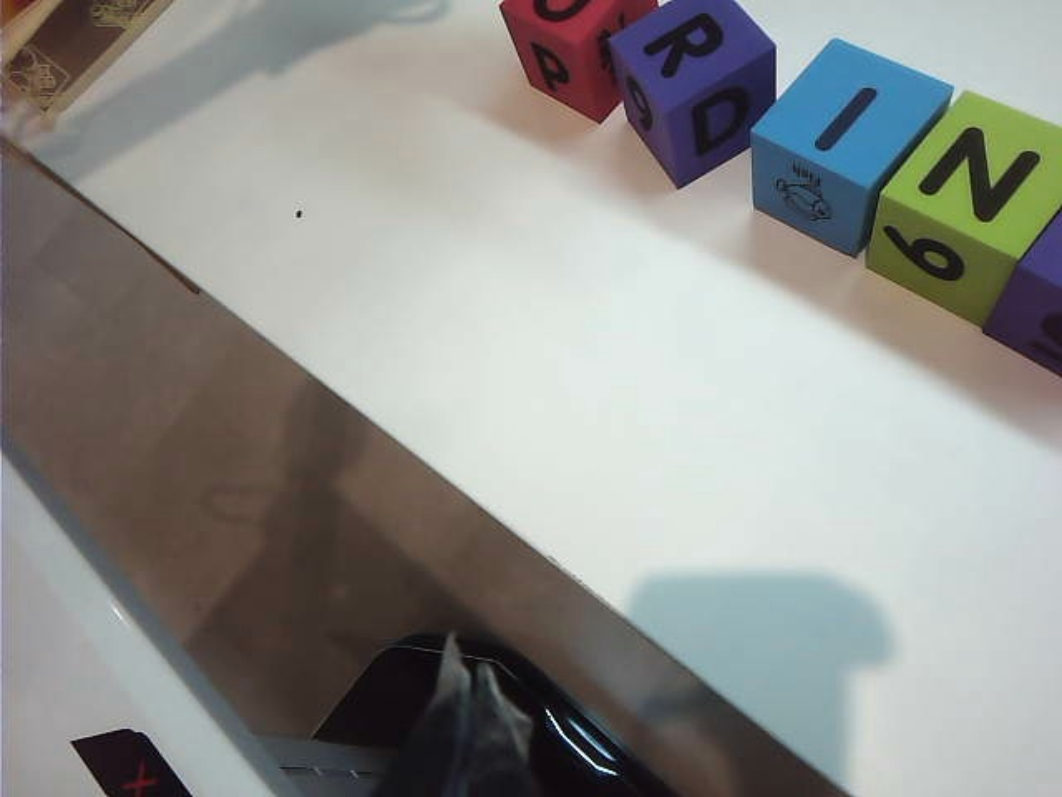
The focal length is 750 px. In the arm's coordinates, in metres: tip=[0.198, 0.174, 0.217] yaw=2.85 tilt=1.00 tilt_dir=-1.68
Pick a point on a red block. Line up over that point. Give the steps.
Red block: at (558, 34)
Where the gripper would land: (748, 735)
Gap right in the picture ≈ -0.028 m
Gap up in the picture ≈ 0.274 m
Picture right, in the arm's axes = (cos(yaw), sin(yaw)) = (cos(2.85), sin(2.85)) = (-0.958, 0.287)
Picture up, in the arm's axes = (-sin(yaw), cos(yaw)) = (-0.287, -0.958)
Move = gap right × picture right + gap up × picture up = -0.028 × (-0.958, 0.287) + 0.274 × (-0.287, -0.958) = (-0.052, -0.271) m
Goal = tip + move = (0.198, 0.174) + (-0.052, -0.271) = (0.146, -0.097) m
Distance to move = √((-0.052)² + (-0.271)²) = 0.276 m
Lined up before moving (within 0.02 m)? 0.276 ≥ 0.02, so no
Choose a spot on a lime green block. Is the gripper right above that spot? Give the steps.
Lime green block: at (956, 223)
Where the gripper would land: (748, 735)
Gap right in the picture ≈ 0.109 m
Gap up in the picture ≈ 0.153 m
Picture right, in the arm's axes = (cos(yaw), sin(yaw)) = (cos(2.85), sin(2.85)) = (-0.958, 0.287)
Picture up, in the arm's axes = (-sin(yaw), cos(yaw)) = (-0.287, -0.958)
Move = gap right × picture right + gap up × picture up = 0.109 × (-0.958, 0.287) + 0.153 × (-0.287, -0.958) = (-0.148, -0.115) m
Goal = tip + move = (0.198, 0.174) + (-0.148, -0.115) = (0.050, 0.059) m
Distance to move = √((-0.148)² + (-0.115)²) = 0.187 m
Lined up (within 0.02 m)? 0.187 ≥ 0.02, so no
